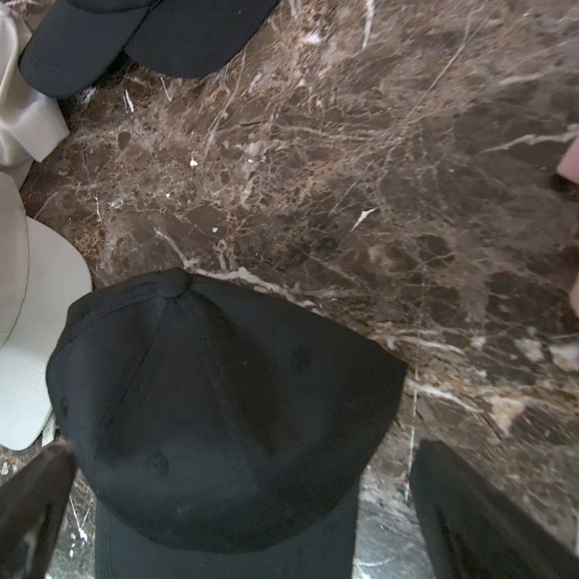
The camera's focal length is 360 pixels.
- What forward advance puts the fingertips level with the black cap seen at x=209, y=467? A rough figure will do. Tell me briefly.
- About 2 centimeters.
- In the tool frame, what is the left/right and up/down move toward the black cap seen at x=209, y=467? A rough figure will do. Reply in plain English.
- 1 centimeter to the left and 3 centimeters down to line up with the black cap seen at x=209, y=467.
